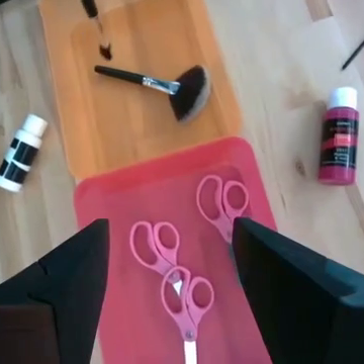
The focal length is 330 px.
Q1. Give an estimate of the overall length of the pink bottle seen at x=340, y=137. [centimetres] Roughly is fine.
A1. About 10 centimetres.

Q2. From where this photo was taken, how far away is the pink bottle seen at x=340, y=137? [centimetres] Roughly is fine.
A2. About 33 centimetres.

